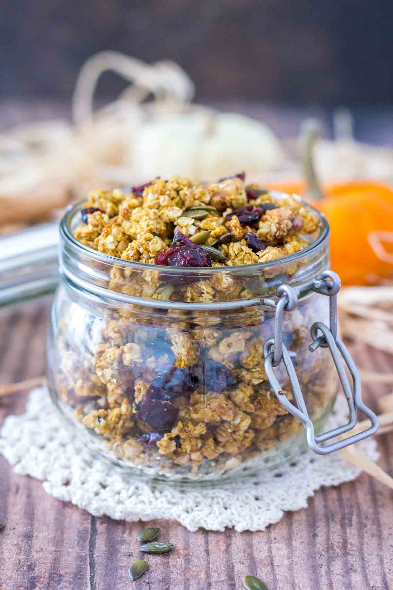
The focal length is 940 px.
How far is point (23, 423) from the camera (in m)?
0.396
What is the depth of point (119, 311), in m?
0.329
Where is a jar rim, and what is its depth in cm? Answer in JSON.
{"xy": [194, 271], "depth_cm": 31.1}
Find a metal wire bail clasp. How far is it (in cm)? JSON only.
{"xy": [337, 355], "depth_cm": 32.5}
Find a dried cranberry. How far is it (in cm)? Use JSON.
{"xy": [173, 384], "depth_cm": 31.9}
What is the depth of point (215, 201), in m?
0.351
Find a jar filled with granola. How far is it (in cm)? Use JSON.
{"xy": [196, 328], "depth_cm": 32.1}
